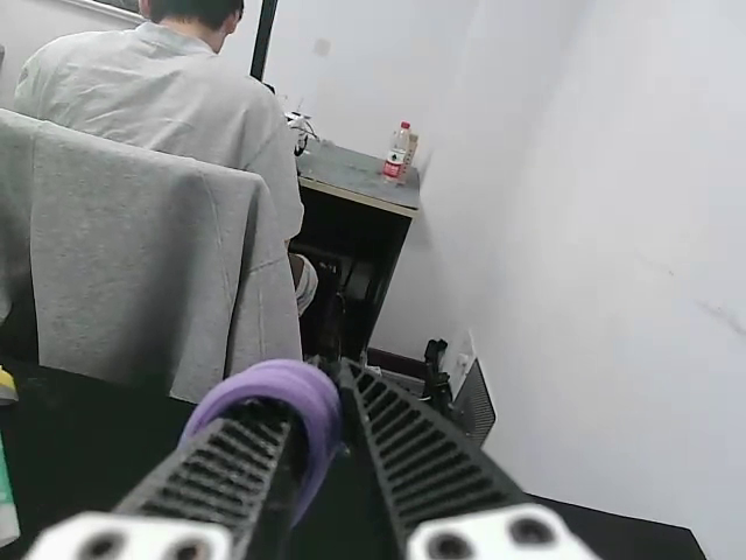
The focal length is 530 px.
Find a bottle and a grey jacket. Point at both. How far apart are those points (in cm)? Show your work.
Bottle: at (400, 142), depth ≈ 181.8 cm
Grey jacket: at (164, 291), depth ≈ 71.4 cm
Offset across the image ≈ 61.7 cm
Depth offset = 181.8 - 71.4 = 110.4 cm
Total distance = √(offset across the image² + depth offset²) = √(61.7² + 110.4²) = 126.5 cm
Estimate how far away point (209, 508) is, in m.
0.086
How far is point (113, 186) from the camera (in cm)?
66.1
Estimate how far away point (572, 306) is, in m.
1.075
